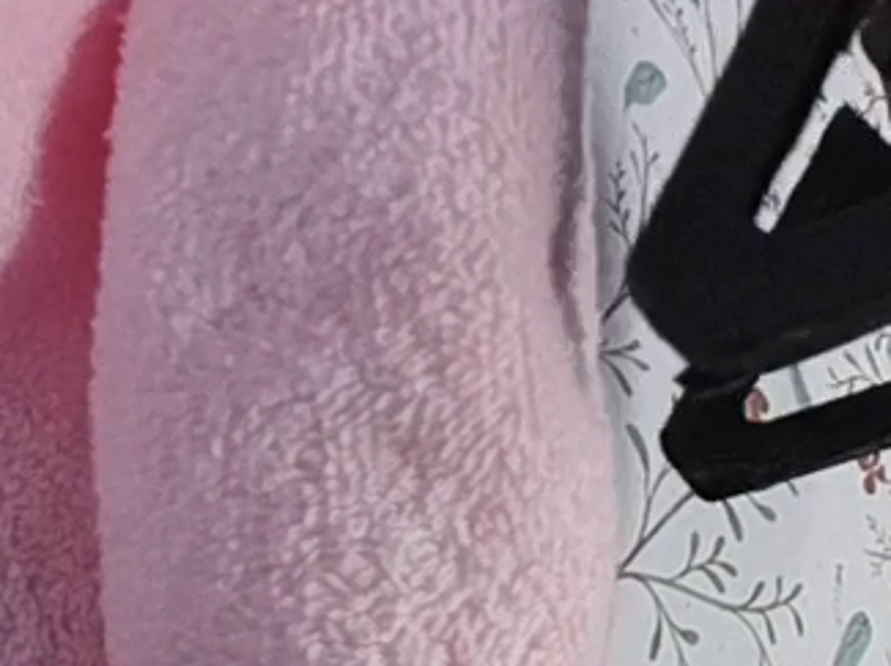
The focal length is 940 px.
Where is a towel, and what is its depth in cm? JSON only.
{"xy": [355, 475], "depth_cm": 8.5}
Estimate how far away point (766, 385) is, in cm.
22.4
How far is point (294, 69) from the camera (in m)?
0.10
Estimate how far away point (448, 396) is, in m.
0.09
